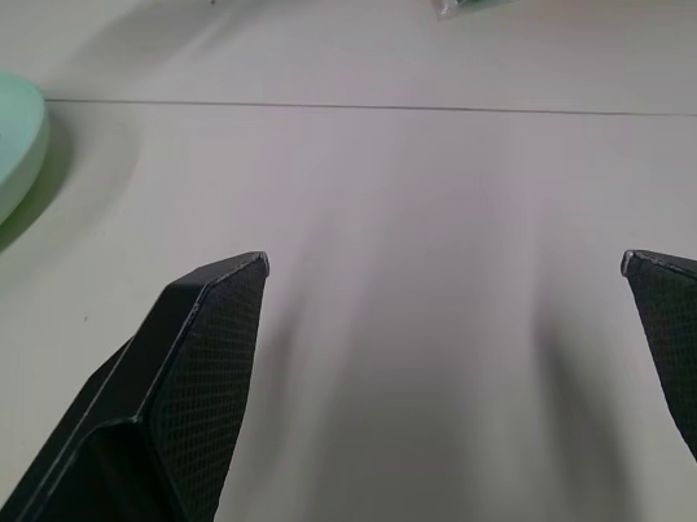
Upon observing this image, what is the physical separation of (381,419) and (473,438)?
2.5cm

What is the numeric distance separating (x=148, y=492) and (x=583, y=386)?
0.118 m

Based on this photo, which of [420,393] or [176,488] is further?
[420,393]

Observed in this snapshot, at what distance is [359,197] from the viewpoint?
208 millimetres

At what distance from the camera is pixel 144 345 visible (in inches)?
2.67

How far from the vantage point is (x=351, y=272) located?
0.591 ft

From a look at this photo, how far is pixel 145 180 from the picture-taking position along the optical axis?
234 mm

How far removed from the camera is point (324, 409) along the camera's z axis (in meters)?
0.146

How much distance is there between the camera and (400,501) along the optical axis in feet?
0.417

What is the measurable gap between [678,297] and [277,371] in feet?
0.359

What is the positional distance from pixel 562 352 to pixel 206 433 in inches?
4.41

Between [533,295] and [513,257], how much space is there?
0.018m

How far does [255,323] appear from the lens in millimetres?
97

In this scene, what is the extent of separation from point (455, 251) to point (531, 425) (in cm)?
6.6

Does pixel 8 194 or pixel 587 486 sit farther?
pixel 8 194

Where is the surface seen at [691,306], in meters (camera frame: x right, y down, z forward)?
(0.055, 0.007, 0.079)

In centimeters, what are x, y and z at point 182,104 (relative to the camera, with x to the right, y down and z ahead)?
(-9.2, -8.7, 28.2)

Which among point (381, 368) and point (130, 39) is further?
point (130, 39)

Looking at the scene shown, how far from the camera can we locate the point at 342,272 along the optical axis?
18.1 centimetres

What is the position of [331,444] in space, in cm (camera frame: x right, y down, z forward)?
(-0.5, 4.9, 13.9)

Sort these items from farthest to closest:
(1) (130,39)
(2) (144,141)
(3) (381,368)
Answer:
(1) (130,39) > (2) (144,141) > (3) (381,368)

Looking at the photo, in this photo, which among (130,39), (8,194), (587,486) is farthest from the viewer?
(130,39)

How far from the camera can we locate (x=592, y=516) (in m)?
0.119
